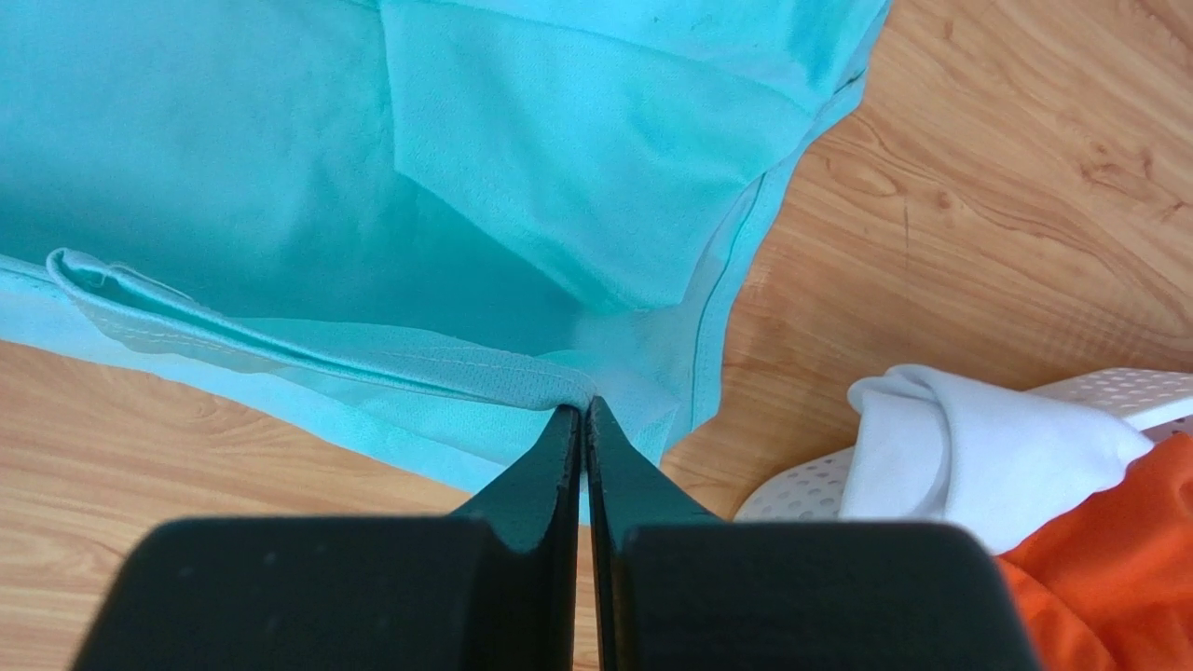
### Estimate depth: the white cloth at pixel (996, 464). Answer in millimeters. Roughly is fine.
228

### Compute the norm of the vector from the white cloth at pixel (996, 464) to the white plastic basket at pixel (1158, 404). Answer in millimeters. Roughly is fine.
109

